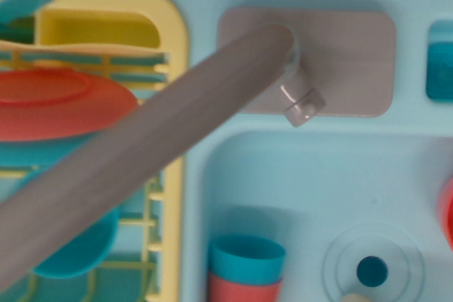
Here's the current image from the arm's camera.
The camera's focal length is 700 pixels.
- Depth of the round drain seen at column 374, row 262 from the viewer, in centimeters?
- approx. 41.1 cm
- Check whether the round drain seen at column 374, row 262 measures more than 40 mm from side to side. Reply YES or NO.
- YES
